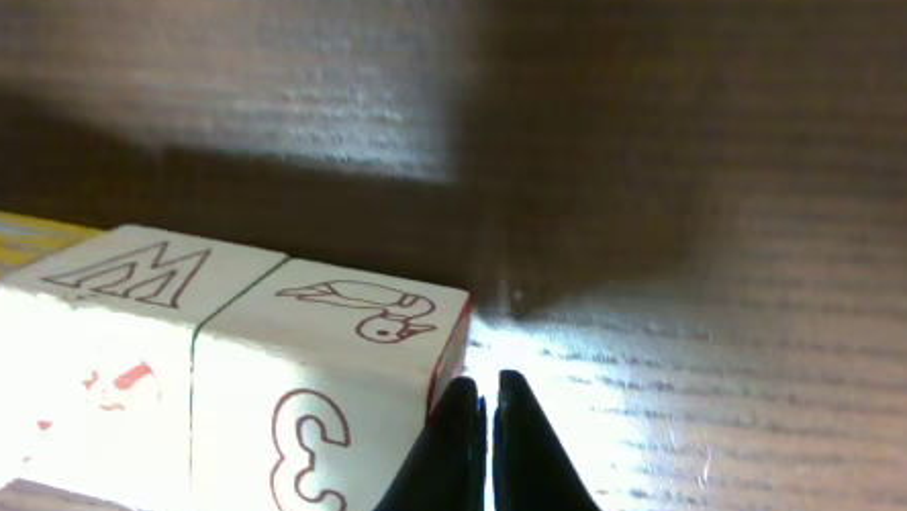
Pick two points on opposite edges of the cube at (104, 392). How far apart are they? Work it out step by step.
Actual size: about 4.0 cm
Edge pixels: (79, 490), (148, 228)
Size in the image = sqrt((148 - 79)^2 + (490 - 228)^2) = 271 px
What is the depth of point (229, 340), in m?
0.083
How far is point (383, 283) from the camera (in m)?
0.101
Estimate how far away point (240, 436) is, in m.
0.084
